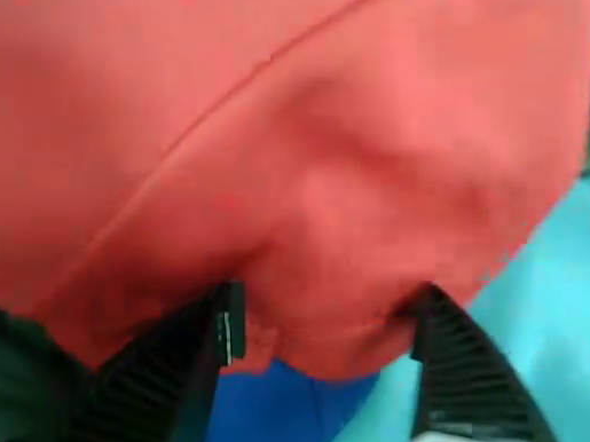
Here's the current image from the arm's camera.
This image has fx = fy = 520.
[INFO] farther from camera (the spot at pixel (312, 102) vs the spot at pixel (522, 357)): the spot at pixel (522, 357)
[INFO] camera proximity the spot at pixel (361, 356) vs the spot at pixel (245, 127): the spot at pixel (245, 127)
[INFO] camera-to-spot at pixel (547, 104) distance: 12.5 cm
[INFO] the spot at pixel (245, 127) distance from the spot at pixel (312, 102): 1.5 cm
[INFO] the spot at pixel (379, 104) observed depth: 11.2 cm
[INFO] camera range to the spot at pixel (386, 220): 12.9 cm
